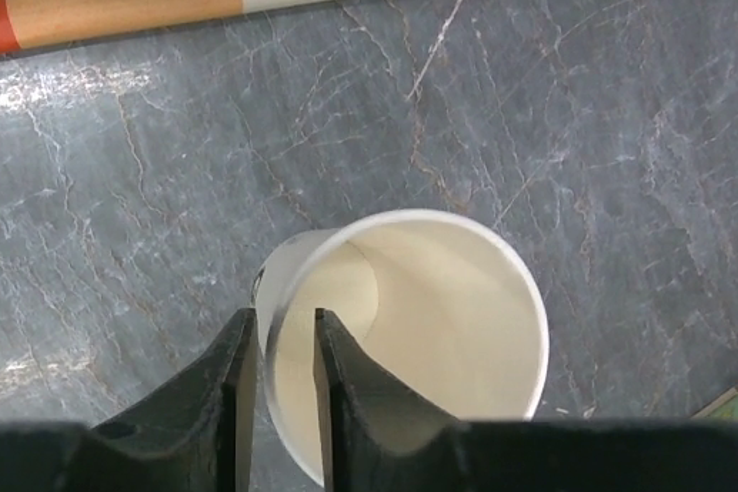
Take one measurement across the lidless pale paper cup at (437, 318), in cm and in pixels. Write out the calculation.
Actual size ~ 8.2 cm
Endpoints: (264, 375), (536, 286)
Size in the image = sqrt((536 - 264)**2 + (375 - 286)**2) = 286 px
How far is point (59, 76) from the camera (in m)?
0.23
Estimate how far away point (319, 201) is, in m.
0.26
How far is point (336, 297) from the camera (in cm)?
25.1
